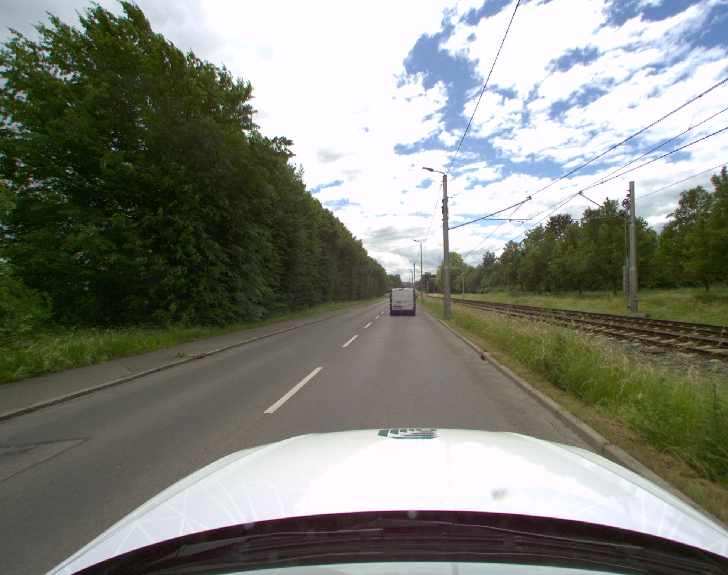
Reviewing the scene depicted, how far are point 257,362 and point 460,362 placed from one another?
482 centimetres

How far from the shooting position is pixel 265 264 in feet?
76.0

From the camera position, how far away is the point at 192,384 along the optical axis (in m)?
7.03

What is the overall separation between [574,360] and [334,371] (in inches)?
172

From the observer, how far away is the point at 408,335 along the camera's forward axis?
13477 millimetres

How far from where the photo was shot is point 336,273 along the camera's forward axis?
143ft

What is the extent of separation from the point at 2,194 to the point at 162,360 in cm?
450

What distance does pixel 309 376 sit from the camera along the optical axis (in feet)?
23.0

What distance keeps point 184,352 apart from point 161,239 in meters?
6.12

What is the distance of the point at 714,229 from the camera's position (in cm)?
2119

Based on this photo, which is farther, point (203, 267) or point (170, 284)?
point (203, 267)

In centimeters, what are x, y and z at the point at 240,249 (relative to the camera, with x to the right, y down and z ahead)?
(-586, -181, 1828)

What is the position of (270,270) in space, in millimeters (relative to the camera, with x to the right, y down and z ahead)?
(-6048, -1074, 24840)

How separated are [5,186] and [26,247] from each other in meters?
6.77

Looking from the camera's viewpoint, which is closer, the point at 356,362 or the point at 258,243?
the point at 356,362

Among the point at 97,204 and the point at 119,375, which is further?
the point at 97,204

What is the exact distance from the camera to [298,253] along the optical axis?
1043 inches

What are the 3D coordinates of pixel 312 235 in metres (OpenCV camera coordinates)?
(-4.49, -4.65, 33.35)

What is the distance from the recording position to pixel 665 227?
34200 millimetres

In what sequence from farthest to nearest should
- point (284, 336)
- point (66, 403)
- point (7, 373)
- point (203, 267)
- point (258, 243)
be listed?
point (258, 243), point (203, 267), point (284, 336), point (7, 373), point (66, 403)

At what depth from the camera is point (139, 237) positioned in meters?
14.7

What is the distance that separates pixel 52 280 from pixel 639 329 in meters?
21.0

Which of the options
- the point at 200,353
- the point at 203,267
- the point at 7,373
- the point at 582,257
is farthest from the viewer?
the point at 582,257
